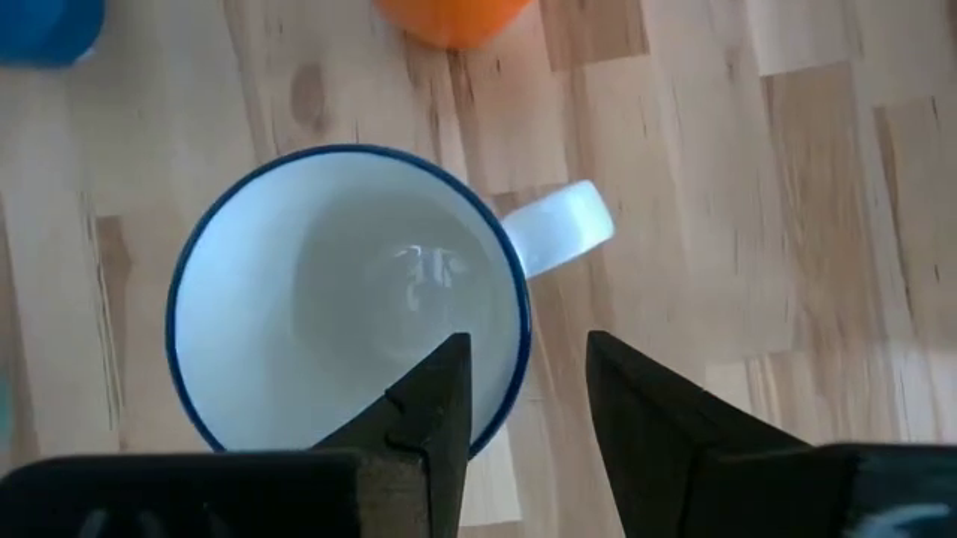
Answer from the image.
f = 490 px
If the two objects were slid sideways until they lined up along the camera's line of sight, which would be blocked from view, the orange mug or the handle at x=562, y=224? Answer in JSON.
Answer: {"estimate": "the orange mug"}
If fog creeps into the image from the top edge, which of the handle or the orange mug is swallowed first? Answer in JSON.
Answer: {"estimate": "the orange mug"}
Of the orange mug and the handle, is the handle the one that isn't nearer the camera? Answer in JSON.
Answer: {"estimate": "no"}
